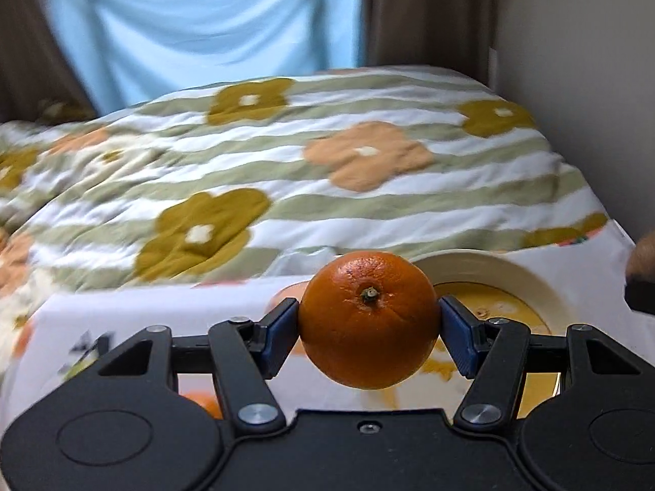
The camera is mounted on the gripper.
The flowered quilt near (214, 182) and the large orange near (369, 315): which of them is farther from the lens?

the flowered quilt

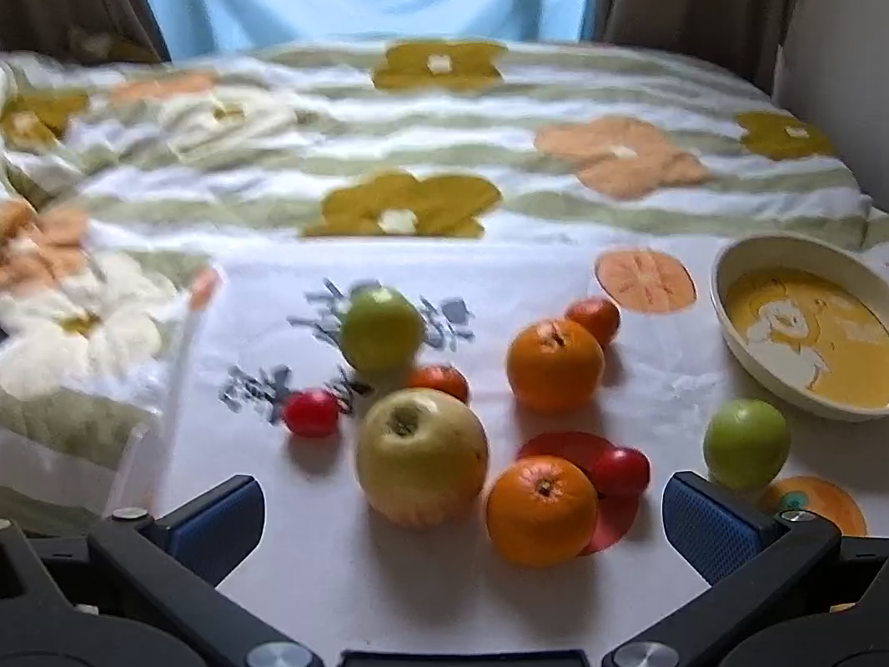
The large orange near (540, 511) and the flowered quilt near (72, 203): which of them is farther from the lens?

the flowered quilt

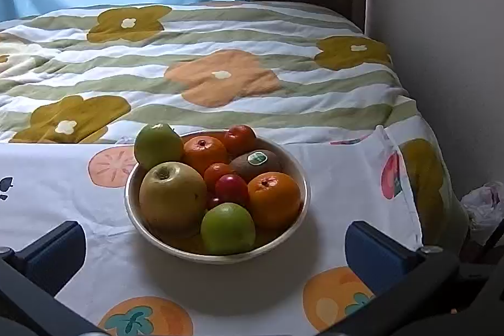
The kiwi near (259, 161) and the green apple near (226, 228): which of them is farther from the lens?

the kiwi

